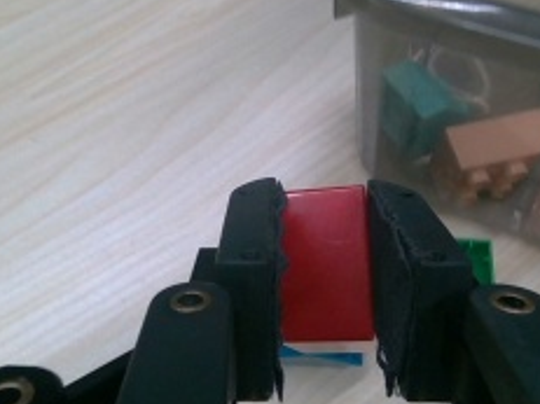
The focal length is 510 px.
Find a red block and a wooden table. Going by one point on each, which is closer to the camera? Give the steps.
Red block: at (323, 260), depth ≈ 10.1 cm
Wooden table: at (19, 117), depth ≈ 26.9 cm
Compare the depths: 10.1 < 26.9
Closer to the camera: red block
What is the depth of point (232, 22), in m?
0.29
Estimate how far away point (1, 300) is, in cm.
22.8
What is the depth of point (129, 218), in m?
0.24
